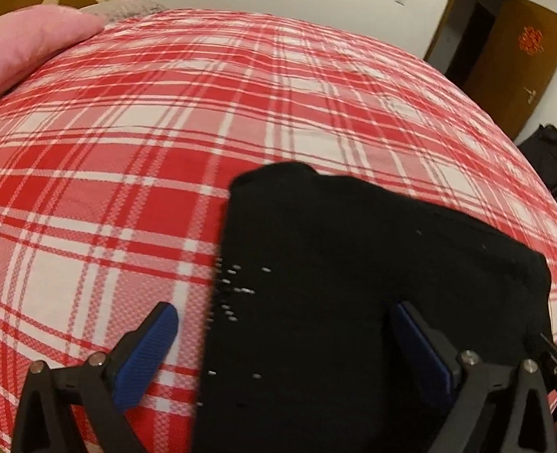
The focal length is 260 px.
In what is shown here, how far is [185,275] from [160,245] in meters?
0.022

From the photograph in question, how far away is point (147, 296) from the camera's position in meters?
0.104

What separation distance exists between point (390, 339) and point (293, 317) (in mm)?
45

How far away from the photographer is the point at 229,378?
0.083 metres

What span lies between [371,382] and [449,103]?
651 millimetres

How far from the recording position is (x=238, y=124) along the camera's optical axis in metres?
0.199

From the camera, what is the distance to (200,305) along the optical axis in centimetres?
10.8

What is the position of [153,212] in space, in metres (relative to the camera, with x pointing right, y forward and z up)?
(-0.070, 0.130, 0.008)

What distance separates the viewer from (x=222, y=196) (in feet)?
0.482

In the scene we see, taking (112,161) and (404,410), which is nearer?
(404,410)

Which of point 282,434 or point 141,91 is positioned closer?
point 282,434

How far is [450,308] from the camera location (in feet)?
0.348

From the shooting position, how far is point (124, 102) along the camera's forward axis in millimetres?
195

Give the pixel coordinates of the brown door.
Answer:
(514, 86)

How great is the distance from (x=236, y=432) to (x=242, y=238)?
3.34 inches

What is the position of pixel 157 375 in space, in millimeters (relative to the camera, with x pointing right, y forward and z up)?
(-51, 85, -62)

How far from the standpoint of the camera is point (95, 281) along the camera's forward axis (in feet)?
0.330
